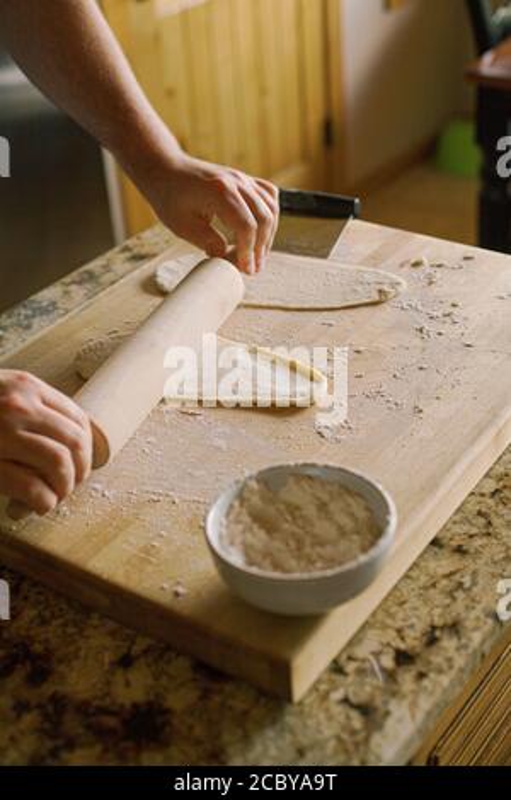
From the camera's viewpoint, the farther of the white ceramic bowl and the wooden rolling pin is the wooden rolling pin.
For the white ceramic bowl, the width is fourteen centimetres.
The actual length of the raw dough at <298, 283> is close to twenty-six centimetres.
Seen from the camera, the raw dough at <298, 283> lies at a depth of one hundred sixty-eight centimetres.
